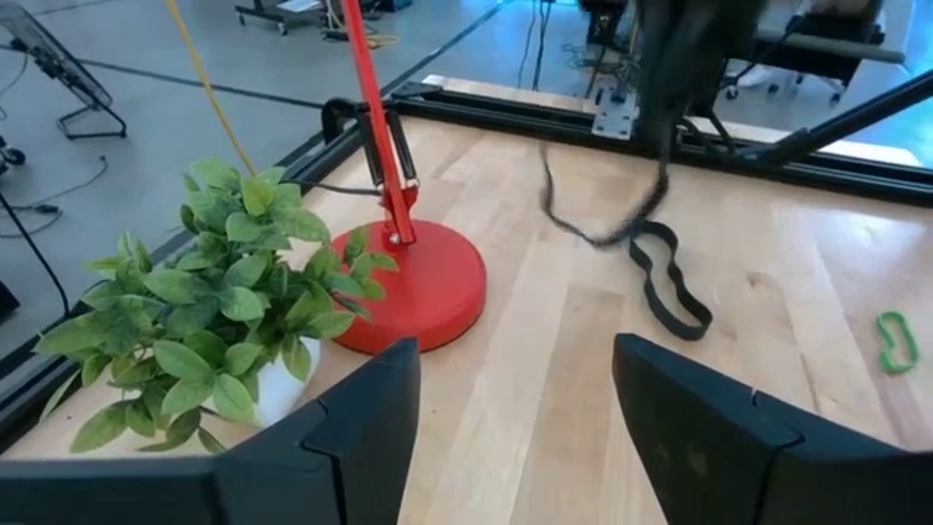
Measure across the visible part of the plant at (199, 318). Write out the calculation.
Physical span ~ 14.4 cm
Endpoints: (73, 440), (310, 213)
Apparent span = sqrt((310 - 73)**2 + (440 - 213)**2) = 328 px
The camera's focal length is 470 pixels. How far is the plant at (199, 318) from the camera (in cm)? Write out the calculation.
Distance = focal length * physical span / apparent span = 470 * 14.4 / 328 = 20.6 cm
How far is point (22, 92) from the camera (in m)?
2.79
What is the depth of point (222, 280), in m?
0.22
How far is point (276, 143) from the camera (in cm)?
244.5
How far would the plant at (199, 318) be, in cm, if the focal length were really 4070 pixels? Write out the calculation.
Distance = focal length * physical span / apparent span = 4070 * 14.4 / 328 = 178.7 cm
